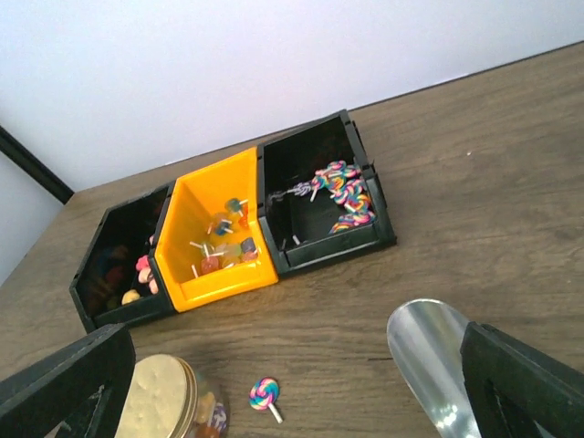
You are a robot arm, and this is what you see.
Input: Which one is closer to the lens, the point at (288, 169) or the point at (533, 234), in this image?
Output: point at (533, 234)
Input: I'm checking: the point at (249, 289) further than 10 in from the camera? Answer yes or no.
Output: yes
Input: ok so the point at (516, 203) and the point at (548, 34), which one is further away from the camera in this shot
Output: point at (548, 34)
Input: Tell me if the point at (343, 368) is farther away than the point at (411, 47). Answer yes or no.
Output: no
